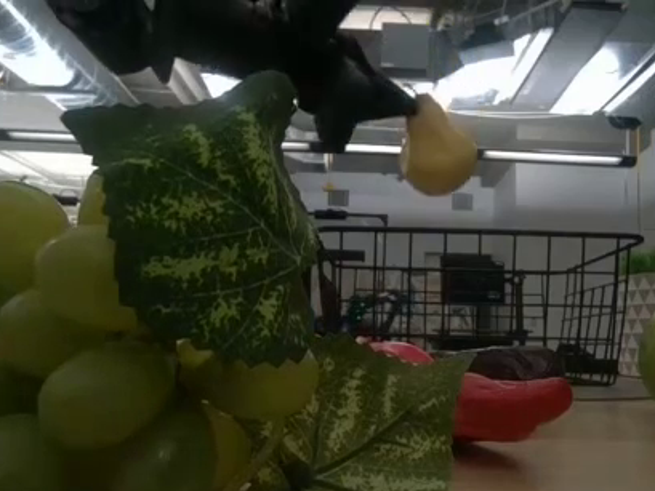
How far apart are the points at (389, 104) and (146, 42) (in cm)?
19.5
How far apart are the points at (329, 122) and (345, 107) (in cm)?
1.7
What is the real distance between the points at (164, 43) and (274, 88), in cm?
8.7
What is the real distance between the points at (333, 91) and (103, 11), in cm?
16.5
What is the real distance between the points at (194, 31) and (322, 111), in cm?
10.2
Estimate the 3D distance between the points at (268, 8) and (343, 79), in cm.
9.0
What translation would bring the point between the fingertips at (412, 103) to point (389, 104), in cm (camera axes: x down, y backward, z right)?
0.8, 1.9, -2.1
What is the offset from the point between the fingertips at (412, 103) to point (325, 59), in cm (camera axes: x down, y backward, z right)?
-0.9, 7.0, -7.2
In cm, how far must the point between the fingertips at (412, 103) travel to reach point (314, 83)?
10.3
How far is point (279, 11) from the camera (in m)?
0.397
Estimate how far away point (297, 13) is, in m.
0.379
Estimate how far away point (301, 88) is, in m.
0.412
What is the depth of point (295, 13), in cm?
38.0
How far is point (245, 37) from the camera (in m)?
0.376
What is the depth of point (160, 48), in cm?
35.6
